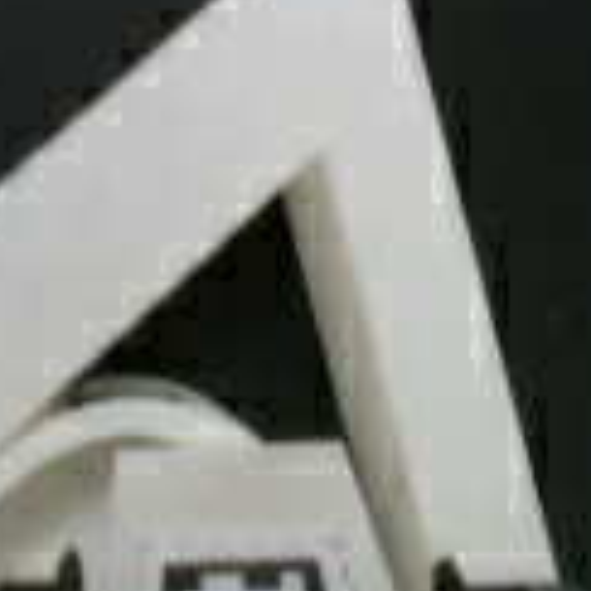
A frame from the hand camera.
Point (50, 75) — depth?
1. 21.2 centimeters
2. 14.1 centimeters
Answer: 2. 14.1 centimeters
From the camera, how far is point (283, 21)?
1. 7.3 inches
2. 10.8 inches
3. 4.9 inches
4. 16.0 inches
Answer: 3. 4.9 inches
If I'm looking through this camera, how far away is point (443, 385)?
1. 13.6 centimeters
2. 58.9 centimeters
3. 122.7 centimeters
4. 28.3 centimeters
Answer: 1. 13.6 centimeters
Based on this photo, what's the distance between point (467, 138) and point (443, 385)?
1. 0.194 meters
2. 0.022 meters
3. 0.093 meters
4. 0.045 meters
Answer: 4. 0.045 meters
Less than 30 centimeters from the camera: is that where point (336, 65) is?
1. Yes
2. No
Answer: 1. Yes
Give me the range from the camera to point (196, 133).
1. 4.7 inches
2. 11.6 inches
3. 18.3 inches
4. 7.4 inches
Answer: 1. 4.7 inches
